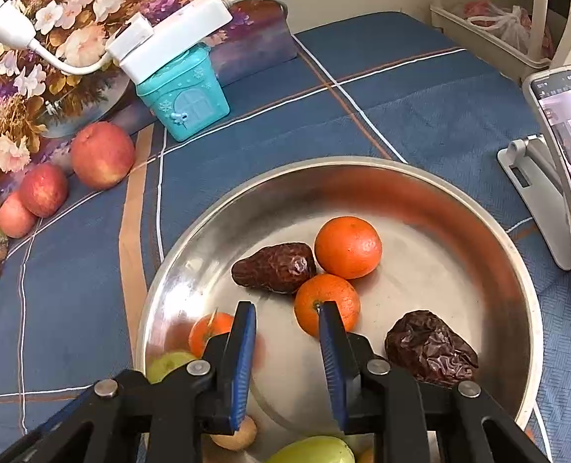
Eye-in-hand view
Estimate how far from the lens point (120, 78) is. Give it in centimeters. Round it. 30 centimeters
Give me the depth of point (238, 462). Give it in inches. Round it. 5 inches
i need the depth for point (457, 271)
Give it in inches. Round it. 6 inches
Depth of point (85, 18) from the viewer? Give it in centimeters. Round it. 23 centimeters
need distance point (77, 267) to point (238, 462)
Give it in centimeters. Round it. 24 centimeters
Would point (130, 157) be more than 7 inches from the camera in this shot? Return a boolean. True
